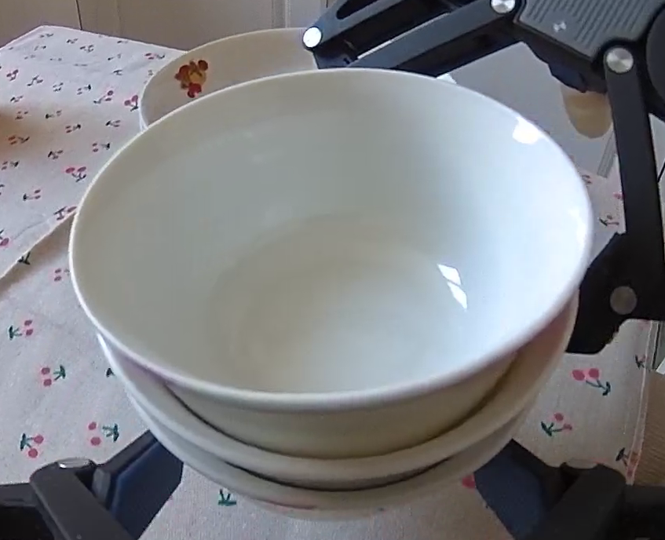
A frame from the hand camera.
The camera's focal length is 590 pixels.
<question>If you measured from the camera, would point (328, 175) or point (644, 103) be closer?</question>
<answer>point (644, 103)</answer>
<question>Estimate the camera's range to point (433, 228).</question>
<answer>15.5 cm</answer>
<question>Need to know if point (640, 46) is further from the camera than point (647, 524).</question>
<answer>yes</answer>
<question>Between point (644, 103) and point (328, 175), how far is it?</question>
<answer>8.9 cm</answer>
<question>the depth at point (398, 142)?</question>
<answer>15.5 cm</answer>
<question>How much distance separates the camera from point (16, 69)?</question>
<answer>45.1 cm</answer>
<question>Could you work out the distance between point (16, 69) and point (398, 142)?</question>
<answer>44.9 cm</answer>
